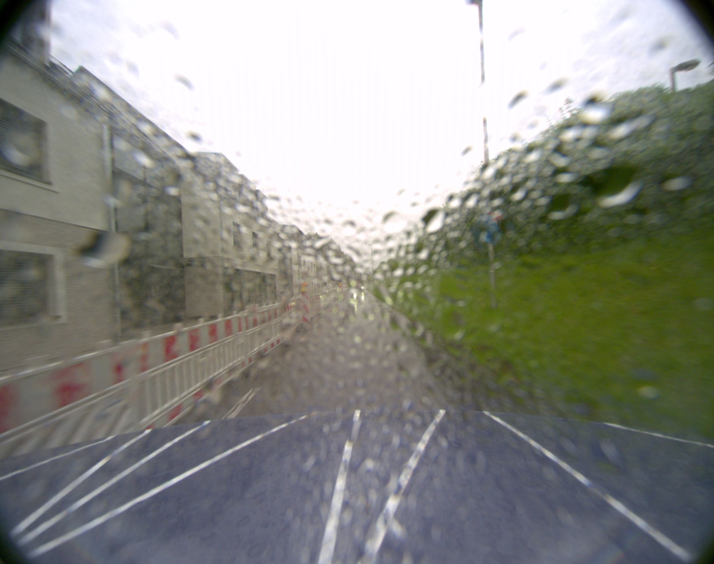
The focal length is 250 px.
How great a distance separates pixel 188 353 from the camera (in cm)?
301

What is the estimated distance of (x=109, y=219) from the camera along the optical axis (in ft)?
21.9

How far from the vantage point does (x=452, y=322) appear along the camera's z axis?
7.15 metres

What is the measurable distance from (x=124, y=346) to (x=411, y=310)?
9.98 meters

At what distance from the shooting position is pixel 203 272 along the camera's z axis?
11937 mm

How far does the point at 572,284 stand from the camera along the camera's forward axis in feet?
18.1

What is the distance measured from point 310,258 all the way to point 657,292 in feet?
110

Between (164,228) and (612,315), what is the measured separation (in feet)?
48.1

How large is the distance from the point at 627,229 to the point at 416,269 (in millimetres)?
20147

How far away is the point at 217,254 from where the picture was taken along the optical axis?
1196 cm

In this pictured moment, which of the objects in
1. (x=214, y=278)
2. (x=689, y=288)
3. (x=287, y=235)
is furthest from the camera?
(x=287, y=235)

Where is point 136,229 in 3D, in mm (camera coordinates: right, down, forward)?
(-10645, -2642, 12007)

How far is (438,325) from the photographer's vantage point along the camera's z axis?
7291mm

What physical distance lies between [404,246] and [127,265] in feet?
87.5

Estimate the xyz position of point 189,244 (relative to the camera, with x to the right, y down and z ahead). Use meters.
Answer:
(-8.05, -1.91, 11.95)

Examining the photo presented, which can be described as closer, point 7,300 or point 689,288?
point 689,288

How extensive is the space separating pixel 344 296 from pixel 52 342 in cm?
2514

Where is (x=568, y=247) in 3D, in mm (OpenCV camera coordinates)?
(6080, -1076, 7257)

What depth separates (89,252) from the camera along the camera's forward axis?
6137mm

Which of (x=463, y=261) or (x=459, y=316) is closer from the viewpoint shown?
(x=459, y=316)

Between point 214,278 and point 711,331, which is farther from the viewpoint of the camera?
point 214,278

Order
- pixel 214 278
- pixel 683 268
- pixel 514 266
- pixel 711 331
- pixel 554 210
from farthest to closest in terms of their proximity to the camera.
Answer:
pixel 214 278 > pixel 514 266 > pixel 554 210 > pixel 683 268 > pixel 711 331

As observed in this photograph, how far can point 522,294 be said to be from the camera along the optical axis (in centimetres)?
670
